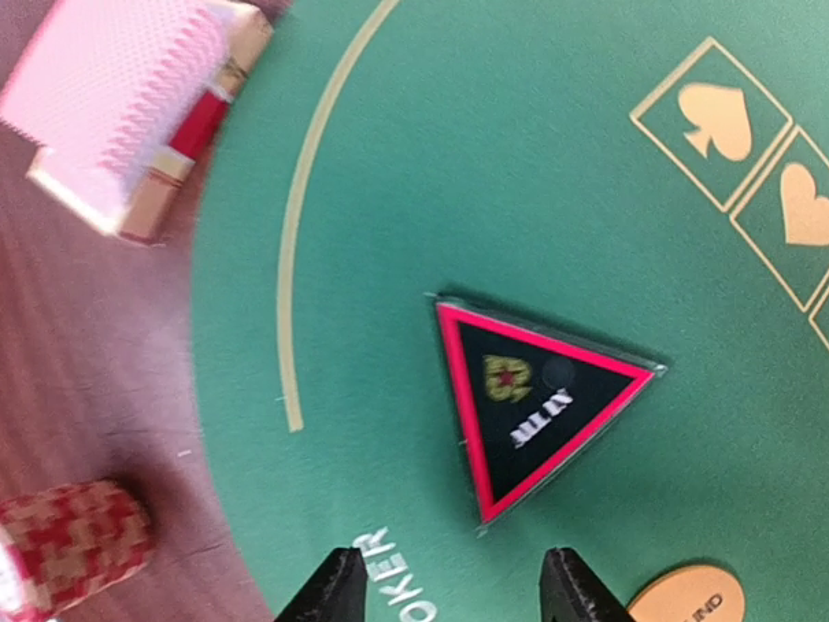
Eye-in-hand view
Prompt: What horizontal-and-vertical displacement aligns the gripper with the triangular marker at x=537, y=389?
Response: 2.4cm right / 1.9cm up

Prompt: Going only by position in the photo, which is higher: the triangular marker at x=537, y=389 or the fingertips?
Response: the triangular marker at x=537, y=389

